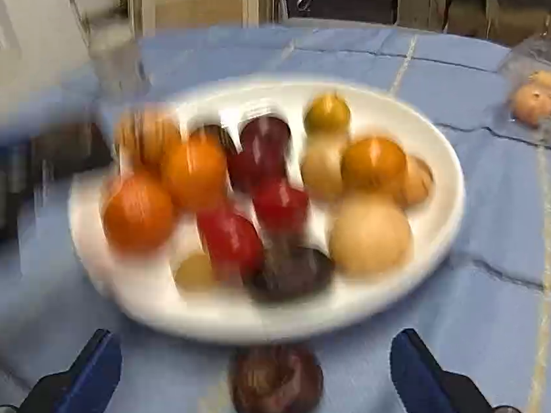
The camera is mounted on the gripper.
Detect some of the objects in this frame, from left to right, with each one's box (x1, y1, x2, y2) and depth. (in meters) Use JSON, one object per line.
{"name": "white oval plate", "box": [69, 76, 465, 344], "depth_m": 0.223}
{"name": "orange fruit", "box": [102, 173, 176, 254], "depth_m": 0.226}
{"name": "orange fruit", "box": [162, 135, 228, 211], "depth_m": 0.241}
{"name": "red fruit", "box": [198, 208, 264, 278], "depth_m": 0.190}
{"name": "red fruit", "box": [228, 139, 286, 193], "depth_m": 0.251}
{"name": "dark purple fruit", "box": [245, 245, 333, 303], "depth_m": 0.191}
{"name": "red fruit", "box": [252, 179, 309, 233], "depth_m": 0.226}
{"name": "round beige fruit", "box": [300, 135, 348, 201], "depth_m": 0.241}
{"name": "round beige fruit", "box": [328, 195, 412, 278], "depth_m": 0.196}
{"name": "orange fruit", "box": [341, 136, 407, 192], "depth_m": 0.202}
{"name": "round beige fruit", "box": [392, 156, 434, 208], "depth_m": 0.227}

